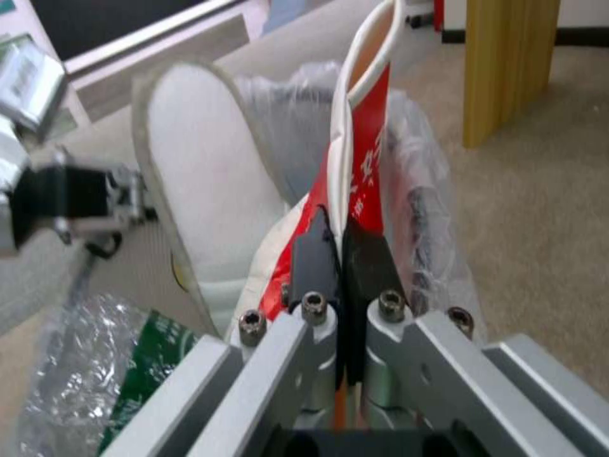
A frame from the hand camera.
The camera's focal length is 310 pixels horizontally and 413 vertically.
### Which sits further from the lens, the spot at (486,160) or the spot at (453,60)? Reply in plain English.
Of the two, the spot at (453,60) and the spot at (486,160), the farther is the spot at (453,60).

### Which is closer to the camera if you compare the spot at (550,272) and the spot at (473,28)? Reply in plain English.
Of the spot at (473,28) and the spot at (550,272), the one nearer the lens is the spot at (550,272).

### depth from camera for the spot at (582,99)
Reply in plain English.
The spot at (582,99) is at a depth of 35.2 inches.

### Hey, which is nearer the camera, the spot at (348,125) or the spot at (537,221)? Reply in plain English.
Of the spot at (348,125) and the spot at (537,221), the lower depth value goes to the spot at (348,125).

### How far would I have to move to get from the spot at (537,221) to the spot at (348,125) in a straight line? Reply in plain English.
Between the spot at (537,221) and the spot at (348,125), the distance is 27.6 inches.

